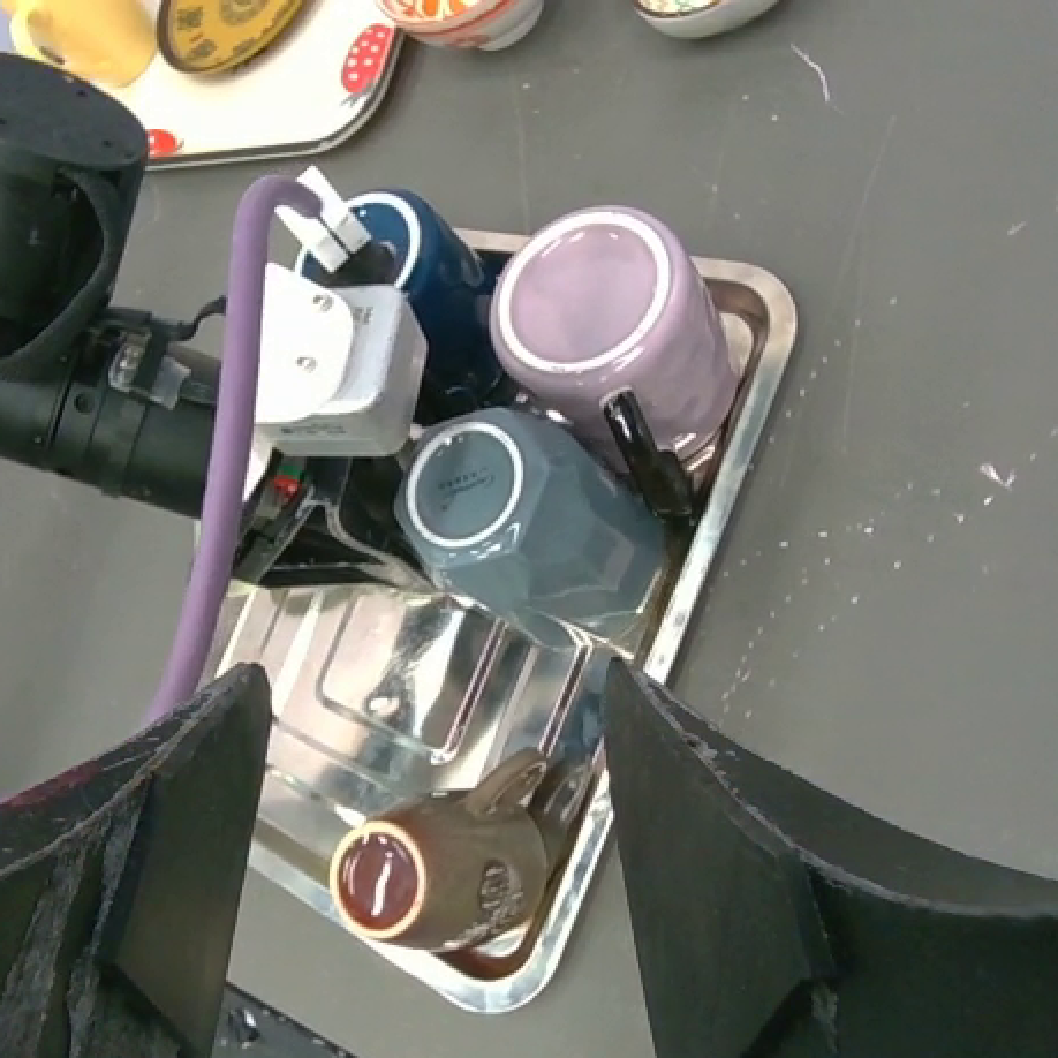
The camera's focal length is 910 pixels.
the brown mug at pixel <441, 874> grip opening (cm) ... 6.1
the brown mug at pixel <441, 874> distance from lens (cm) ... 32.7
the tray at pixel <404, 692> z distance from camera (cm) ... 44.6
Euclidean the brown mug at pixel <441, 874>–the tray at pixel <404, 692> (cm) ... 13.0
